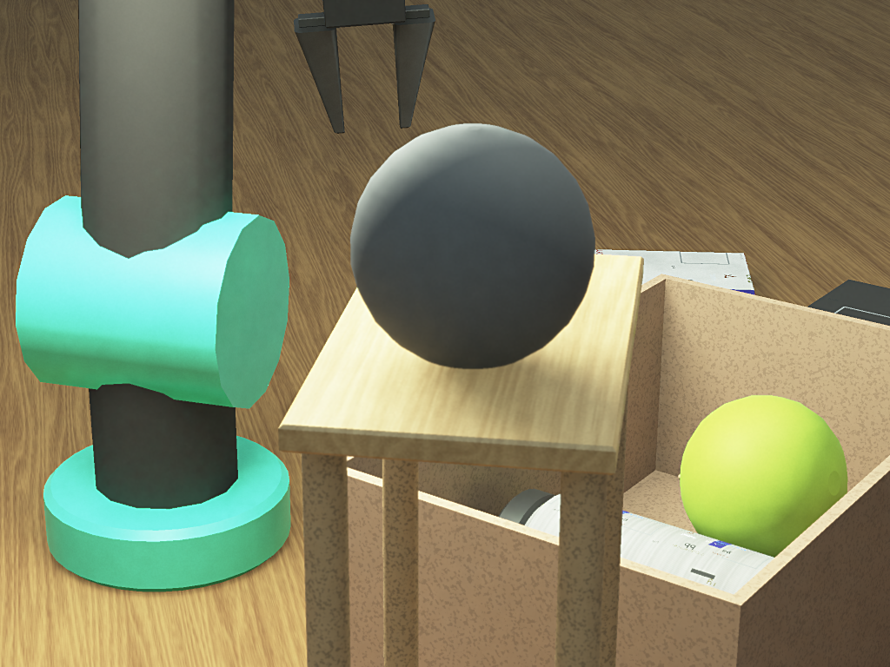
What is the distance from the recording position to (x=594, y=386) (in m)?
0.493

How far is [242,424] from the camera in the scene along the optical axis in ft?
3.640

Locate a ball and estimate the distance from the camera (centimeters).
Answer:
[473, 247], 46.4 centimeters

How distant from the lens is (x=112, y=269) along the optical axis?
34.79 inches

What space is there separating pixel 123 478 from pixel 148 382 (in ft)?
0.199

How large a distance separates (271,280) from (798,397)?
28.8cm

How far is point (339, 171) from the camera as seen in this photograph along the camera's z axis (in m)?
1.603

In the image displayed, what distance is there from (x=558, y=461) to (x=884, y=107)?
4.727 ft

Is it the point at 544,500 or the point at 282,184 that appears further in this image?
the point at 282,184

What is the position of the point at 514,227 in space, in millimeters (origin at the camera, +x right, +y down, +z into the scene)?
(18, -27, 465)

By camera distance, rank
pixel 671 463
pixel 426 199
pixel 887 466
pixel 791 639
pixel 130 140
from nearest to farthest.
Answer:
1. pixel 426 199
2. pixel 791 639
3. pixel 887 466
4. pixel 130 140
5. pixel 671 463

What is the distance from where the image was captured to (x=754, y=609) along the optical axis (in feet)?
2.260

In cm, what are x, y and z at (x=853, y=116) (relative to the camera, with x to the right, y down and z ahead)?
(40.0, -21.2, 178.3)

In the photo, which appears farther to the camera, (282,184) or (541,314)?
(282,184)

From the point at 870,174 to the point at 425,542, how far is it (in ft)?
3.128

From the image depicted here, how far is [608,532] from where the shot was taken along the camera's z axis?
0.608 metres

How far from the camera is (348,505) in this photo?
780 millimetres

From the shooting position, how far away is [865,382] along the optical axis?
95.1 cm
